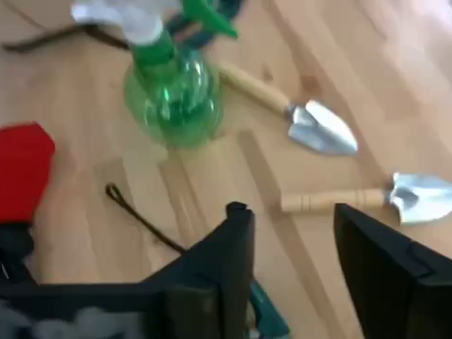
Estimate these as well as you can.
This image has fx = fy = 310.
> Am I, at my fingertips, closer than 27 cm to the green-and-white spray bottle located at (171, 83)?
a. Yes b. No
a
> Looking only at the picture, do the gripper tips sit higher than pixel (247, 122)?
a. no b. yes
a
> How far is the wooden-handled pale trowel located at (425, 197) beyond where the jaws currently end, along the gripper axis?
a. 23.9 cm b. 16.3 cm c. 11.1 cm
b
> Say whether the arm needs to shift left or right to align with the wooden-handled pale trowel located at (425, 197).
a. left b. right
b
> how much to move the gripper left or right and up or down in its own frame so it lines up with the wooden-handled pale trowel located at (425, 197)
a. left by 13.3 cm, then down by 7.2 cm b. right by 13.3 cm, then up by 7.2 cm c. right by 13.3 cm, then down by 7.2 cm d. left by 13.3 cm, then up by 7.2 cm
c
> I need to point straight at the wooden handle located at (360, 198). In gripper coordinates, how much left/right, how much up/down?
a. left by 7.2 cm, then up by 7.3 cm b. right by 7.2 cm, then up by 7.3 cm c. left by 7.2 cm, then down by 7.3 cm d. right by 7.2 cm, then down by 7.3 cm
d
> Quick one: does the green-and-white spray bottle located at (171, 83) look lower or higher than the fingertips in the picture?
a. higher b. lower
a
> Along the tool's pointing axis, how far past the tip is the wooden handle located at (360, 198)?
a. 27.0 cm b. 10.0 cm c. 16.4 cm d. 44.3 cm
c
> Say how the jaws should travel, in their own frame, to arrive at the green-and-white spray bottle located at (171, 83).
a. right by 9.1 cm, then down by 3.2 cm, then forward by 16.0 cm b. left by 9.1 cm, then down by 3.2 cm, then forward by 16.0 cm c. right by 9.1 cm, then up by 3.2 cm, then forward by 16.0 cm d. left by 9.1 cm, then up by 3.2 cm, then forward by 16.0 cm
d
